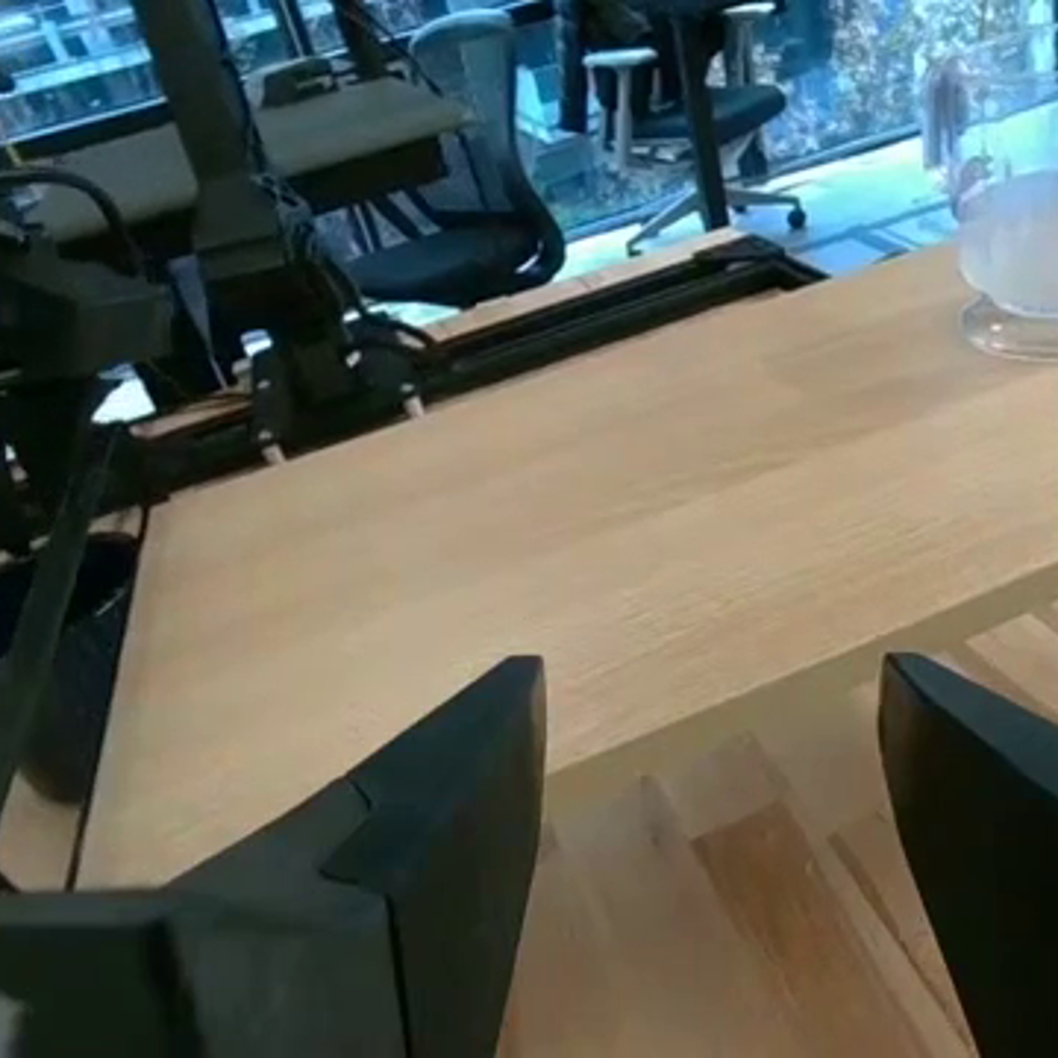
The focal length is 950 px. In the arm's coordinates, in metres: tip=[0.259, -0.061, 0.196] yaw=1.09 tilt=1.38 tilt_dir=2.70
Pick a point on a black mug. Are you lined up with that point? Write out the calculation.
Black mug: at (66, 753)
Going straight down, the gripper lands at: (794, 1025)
Offset right in the image ≈ -0.163 m
Offset up in the image ≈ 0.081 m
Image right, in the arm's axes = (cos(yaw), sin(yaw)) = (cos(1.09), sin(1.09)) = (0.462, 0.887)
Image up, in the arm's axes = (-sin(yaw), cos(yaw)) = (-0.887, 0.462)
Move = offset right · image right + offset up · image up = -0.163 · (0.462, 0.887) + 0.081 · (-0.887, 0.462) = (-0.147, -0.107) m
Goal = tip + move = (0.259, -0.061) + (-0.147, -0.107) = (0.112, -0.168) m
Distance to move = √((-0.147)² + (-0.107)²) = 0.182 m
Lined up (within 0.02 m)? 0.182 ≥ 0.02, so no
